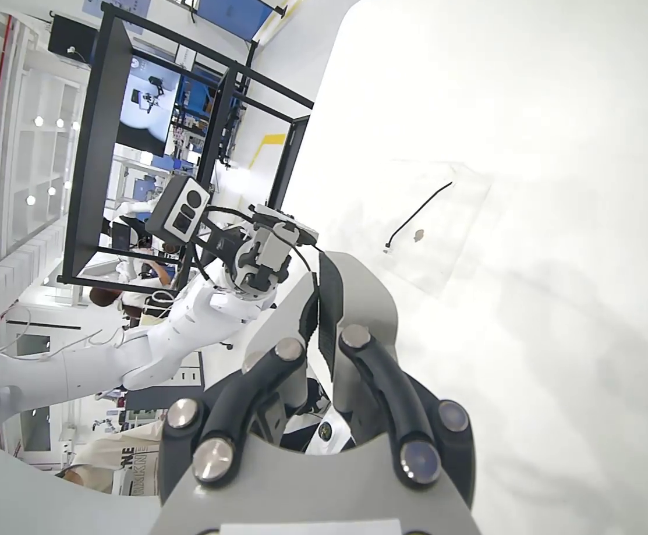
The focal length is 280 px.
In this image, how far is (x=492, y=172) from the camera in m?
0.24

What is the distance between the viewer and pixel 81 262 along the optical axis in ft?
2.72

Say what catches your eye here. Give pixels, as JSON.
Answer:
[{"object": "spare tie", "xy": [413, 215]}, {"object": "clear sheet", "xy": [435, 240]}]

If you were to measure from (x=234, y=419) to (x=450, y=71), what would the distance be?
38.0cm

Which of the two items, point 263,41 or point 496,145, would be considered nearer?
point 496,145

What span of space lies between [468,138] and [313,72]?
100.13 inches

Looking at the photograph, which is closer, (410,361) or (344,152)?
(410,361)

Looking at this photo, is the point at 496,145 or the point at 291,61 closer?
the point at 496,145

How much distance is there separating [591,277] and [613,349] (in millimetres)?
44

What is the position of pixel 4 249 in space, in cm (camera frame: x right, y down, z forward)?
(-411.7, -22.3, 335.6)

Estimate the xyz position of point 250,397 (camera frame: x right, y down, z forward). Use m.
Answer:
(-0.020, 0.035, 0.075)

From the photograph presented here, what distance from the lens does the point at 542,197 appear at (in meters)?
0.20

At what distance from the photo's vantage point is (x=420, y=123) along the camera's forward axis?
1.070ft

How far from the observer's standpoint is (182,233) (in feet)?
0.91

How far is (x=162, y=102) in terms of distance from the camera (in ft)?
11.10

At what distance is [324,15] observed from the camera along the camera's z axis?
238.3 cm

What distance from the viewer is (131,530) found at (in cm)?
34.3

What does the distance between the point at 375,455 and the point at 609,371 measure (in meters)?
0.18
